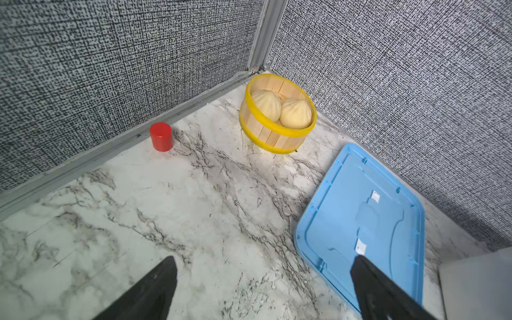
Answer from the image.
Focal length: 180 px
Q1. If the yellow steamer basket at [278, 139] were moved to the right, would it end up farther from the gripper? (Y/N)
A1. Y

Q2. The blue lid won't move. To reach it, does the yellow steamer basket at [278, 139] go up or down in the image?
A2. down

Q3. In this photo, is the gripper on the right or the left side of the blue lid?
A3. left

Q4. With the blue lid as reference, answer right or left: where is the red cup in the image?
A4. left

